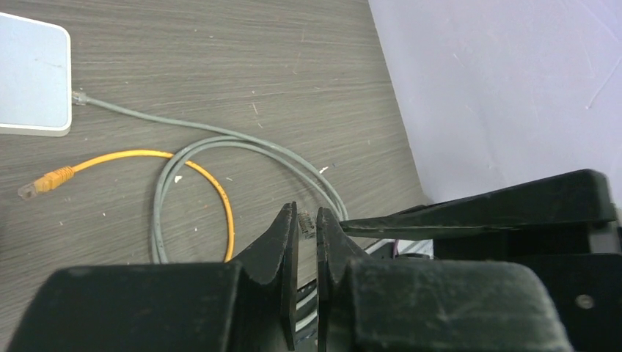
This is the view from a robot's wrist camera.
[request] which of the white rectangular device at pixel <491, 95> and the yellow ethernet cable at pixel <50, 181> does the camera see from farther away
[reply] The white rectangular device, by depth.
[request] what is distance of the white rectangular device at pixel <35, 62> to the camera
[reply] Estimated at 28.2 centimeters.
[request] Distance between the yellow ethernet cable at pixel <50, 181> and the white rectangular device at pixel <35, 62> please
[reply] That's roughly 10.8 centimeters.
